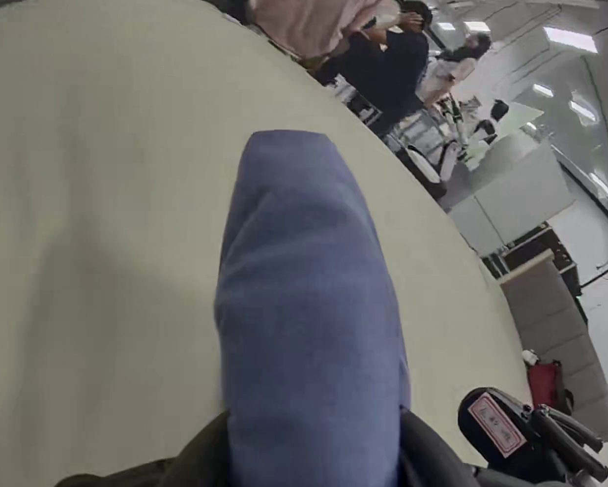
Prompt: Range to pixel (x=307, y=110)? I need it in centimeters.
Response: 58.5 cm

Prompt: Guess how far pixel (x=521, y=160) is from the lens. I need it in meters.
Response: 2.598 m

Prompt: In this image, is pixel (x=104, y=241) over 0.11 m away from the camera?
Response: yes

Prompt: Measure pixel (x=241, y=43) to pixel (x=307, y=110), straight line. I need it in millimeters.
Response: 279 mm

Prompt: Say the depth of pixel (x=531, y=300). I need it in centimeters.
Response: 114.0 cm

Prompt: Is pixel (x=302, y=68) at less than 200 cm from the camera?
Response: yes

